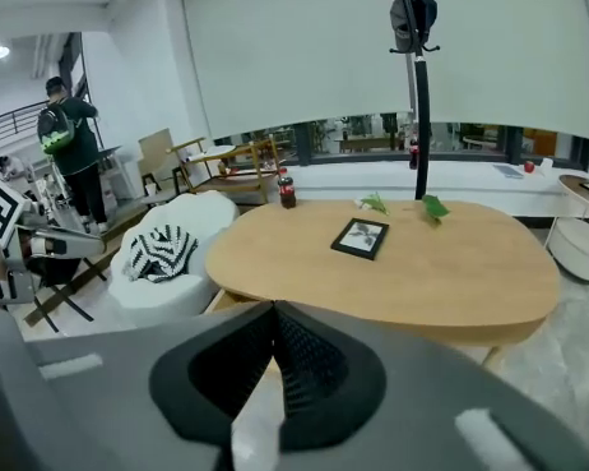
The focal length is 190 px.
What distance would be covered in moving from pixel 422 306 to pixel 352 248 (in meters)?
0.211

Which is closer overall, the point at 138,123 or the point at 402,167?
the point at 402,167

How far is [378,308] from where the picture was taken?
34.7 cm

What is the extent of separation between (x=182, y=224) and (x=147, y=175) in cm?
89.2

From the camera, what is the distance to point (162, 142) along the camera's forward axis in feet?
5.326

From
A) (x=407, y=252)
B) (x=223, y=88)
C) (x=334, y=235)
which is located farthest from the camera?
(x=223, y=88)

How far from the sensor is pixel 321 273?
44.6 cm

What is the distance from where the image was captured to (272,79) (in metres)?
1.168

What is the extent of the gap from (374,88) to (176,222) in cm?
159.4

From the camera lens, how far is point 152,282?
30.96 inches

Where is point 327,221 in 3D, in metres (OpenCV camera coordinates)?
(0.108, -0.045, 0.640)

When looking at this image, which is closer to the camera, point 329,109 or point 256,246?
point 256,246

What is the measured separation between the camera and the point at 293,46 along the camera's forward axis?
975mm

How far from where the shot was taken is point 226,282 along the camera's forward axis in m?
0.456

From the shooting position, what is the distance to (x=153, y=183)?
4.597 feet

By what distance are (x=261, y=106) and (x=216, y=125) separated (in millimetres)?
545

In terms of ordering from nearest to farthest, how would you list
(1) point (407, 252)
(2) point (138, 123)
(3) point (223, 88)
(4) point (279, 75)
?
(1) point (407, 252), (4) point (279, 75), (3) point (223, 88), (2) point (138, 123)

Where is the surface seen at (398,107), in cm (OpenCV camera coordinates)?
(71.4, -80.8, 103.8)

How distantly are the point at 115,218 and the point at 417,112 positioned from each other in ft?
10.111

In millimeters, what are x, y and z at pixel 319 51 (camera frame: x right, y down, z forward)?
(206, -1224, 959)

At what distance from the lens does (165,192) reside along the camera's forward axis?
142.7cm

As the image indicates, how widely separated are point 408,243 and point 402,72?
1.177 meters

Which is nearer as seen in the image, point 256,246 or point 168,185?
point 256,246
